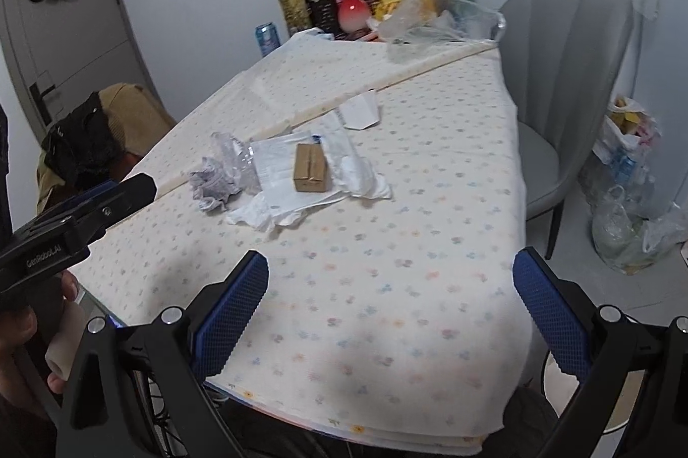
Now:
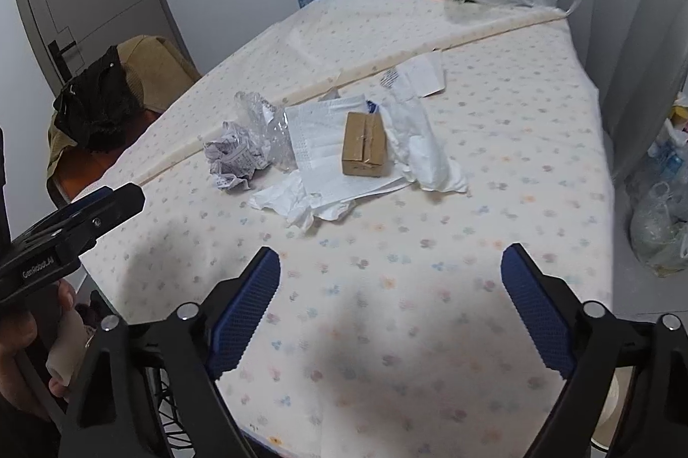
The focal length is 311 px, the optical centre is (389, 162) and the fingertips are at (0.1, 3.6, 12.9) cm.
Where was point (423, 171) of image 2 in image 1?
[351, 181]
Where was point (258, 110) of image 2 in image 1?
[229, 146]
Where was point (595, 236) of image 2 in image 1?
[499, 221]
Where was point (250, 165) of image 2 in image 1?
[226, 190]
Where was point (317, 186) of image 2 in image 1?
[276, 201]
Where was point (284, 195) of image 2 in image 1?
[252, 210]
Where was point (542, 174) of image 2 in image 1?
[454, 179]
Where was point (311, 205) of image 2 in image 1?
[272, 214]
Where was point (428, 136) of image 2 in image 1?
[353, 155]
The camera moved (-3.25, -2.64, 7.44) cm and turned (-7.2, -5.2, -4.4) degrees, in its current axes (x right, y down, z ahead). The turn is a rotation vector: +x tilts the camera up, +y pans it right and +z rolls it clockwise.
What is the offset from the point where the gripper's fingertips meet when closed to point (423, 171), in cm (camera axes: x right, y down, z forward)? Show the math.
Same point in image 1: (351, 181)
Lens distortion: small
Corrected for the turn = (351, 181) rotated by (7.2, 5.2, 4.4) degrees = (380, 140)
Disparity in x = 380 − 423 = -43 px
Pixels from centre = 380 − 389 = -9 px
Depth = (focal length × move right − pixels from centre × move ahead) ÷ disparity = (311 × (-3.25) − (-9) × 7.44) ÷ (-43) = (-1010.75 − (-66.96)) ÷ (-43) = -943.79 ÷ (-43) = 21.9 cm
Right of the camera = (x − centre x) × depth ÷ focal length = (423 − 389) × 21.9 ÷ 311 = 2.4 cm
Down from the camera = (y − centre y) × depth ÷ focal length = (171 − 162) × 21.9 ÷ 311 = 0.6 cm
From the fingertips = (right, down, depth) − fingertips = (2.4, 0.6, 21.9) − (0.1, 3.6, 12.9) = (2.3, -3.0, 9.0) cm
If I closed now, would that point be between the fingertips? no
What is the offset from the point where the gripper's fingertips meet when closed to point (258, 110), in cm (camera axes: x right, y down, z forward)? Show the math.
Same point in image 1: (229, 146)
Lens distortion: large, but it has little effect on this depth
Corrected for the turn = (229, 146) rotated by (7.2, 5.2, 4.4) degrees = (264, 97)
Disparity in y = 97 − 110 = -13 px
Pixels from centre = 97 − 162 = -65 px
Depth = (focal length × move down − pixels from centre × move ahead) ÷ disparity = (311 × (-2.64) − (-65) × 7.44) ÷ (-13) = (-821.04 − (-483.6)) ÷ (-13) = -337.44 ÷ (-13) = 26.0 cm
Right of the camera ≈ -11.8 cm
Down from the camera ≈ -4.7 cm
From the fingertips = (right, down, depth) − fingertips = (-11.8, -4.7, 26.0) − (0.1, 3.6, 12.9) = (-11.9, -8.3, 13.1) cm
If I closed now, would that point be between the fingertips? no
